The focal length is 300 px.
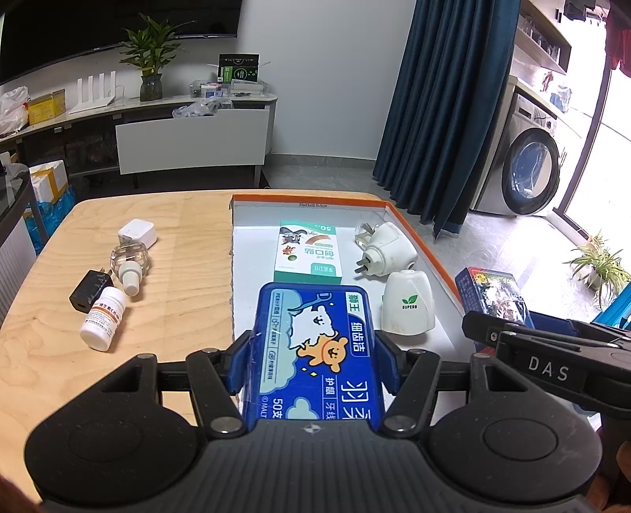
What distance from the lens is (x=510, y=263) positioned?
1.258 meters

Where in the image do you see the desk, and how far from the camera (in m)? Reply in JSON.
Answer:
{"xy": [177, 315], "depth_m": 0.264}

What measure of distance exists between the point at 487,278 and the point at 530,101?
1.786m

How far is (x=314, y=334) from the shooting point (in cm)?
13.1

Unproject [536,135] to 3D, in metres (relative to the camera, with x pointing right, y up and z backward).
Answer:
(1.150, 0.690, -1.078)

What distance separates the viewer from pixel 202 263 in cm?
33.0

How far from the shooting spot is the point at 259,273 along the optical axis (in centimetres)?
32.7

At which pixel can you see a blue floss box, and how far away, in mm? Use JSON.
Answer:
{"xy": [311, 351], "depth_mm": 125}

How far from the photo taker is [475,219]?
1551 mm

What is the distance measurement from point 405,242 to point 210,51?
55.49 inches

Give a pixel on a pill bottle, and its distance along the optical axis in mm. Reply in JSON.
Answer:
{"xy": [103, 318], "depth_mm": 209}

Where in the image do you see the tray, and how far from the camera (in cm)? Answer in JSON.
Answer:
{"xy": [355, 302], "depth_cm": 14.6}

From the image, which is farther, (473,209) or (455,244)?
(473,209)

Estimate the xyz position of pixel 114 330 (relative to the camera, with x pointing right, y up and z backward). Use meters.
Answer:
(-0.181, -0.055, -0.219)

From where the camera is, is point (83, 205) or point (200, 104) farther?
point (200, 104)

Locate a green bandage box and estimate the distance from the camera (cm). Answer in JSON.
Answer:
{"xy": [310, 252], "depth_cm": 31.7}

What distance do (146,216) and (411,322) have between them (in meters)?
0.390

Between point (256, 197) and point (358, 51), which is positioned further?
point (358, 51)

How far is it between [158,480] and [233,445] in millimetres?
18

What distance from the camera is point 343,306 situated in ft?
0.470

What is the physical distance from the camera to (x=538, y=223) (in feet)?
6.049

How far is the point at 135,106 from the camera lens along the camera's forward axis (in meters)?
0.888
